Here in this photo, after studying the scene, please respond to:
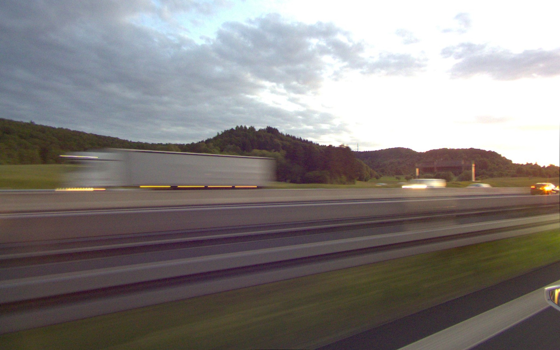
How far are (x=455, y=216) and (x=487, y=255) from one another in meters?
4.15

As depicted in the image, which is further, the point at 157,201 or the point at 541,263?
the point at 157,201

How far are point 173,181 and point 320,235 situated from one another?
21386 millimetres

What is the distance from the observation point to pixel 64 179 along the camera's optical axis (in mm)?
51921

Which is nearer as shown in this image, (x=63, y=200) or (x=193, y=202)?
(x=63, y=200)

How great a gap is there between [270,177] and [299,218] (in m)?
26.8

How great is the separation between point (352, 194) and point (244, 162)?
10969 millimetres

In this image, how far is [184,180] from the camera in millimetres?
25606

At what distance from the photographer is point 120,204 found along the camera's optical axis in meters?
15.7

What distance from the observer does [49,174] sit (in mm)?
58439

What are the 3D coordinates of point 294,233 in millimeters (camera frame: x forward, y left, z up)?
(6398, -274, -1199)

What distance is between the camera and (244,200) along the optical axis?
63.1 feet

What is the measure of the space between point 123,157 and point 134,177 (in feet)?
5.78

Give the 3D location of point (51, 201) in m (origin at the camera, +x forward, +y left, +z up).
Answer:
(14.26, 11.46, -1.17)

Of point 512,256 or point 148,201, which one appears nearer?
point 512,256

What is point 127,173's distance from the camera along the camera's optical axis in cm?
2335

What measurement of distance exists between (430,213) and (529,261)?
7.42 ft

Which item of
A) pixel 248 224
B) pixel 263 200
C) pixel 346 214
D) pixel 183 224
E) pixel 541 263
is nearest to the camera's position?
pixel 183 224

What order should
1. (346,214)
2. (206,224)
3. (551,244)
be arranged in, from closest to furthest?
1. (206,224)
2. (346,214)
3. (551,244)

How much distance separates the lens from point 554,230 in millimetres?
7554

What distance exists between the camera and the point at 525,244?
6190 millimetres

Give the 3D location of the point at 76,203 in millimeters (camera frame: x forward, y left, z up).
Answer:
(14734, 10527, -1299)

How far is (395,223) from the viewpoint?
7896mm
